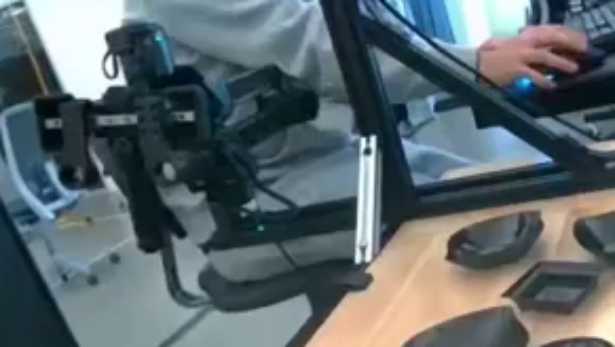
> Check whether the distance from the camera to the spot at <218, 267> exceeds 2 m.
No.
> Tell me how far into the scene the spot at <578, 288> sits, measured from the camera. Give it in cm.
48.5 cm.
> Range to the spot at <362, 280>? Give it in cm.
I'd estimate 65.5 cm.
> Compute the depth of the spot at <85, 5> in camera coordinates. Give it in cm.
Looks like 433.0 cm.
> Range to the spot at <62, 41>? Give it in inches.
The spot at <62, 41> sits about 166.5 in away.
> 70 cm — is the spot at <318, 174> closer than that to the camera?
No.
